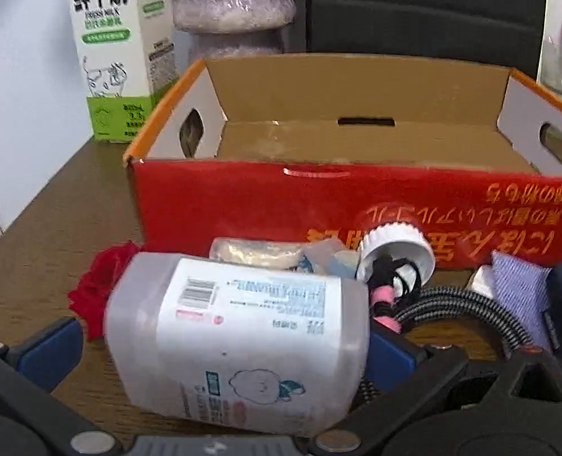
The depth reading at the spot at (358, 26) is 37.2 cm.
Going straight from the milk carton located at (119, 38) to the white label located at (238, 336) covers 30.5 cm.
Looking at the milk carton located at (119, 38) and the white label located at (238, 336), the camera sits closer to the white label.
